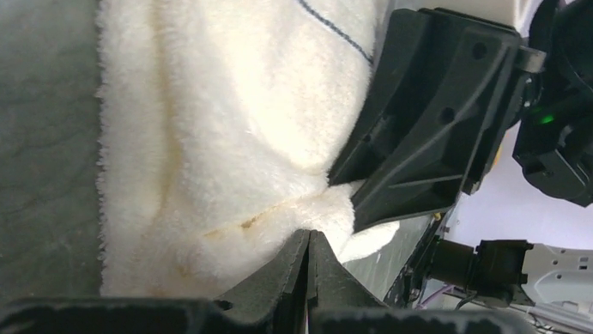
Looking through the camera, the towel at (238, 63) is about 5 inches away.
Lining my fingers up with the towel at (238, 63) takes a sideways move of 1 inch left.
